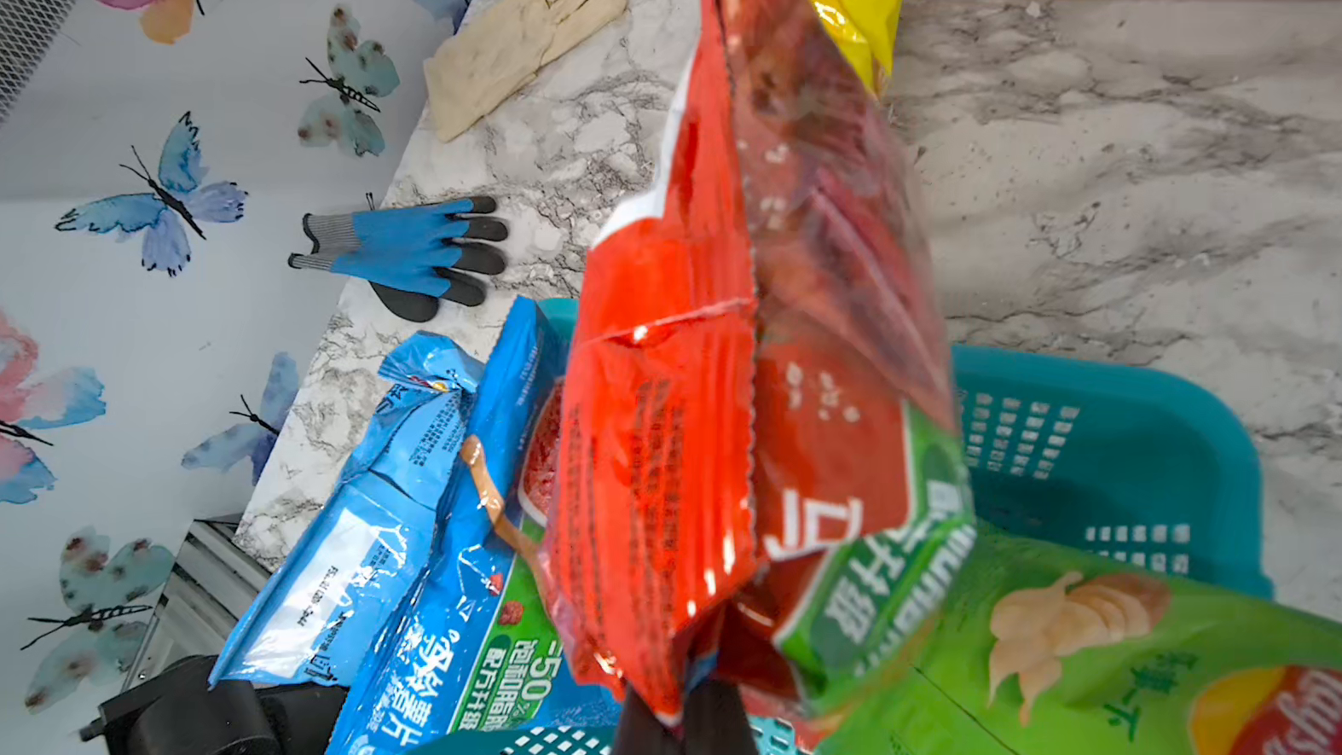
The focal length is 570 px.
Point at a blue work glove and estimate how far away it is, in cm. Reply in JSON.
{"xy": [408, 251], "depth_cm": 54.0}
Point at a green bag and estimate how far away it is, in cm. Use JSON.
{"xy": [1204, 734], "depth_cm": 13.6}
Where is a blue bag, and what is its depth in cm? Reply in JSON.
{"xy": [306, 631], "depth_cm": 23.3}
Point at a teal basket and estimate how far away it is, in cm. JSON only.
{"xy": [1113, 464], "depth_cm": 25.2}
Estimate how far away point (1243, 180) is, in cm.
31.1
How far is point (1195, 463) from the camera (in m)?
0.21
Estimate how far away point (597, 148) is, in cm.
51.4
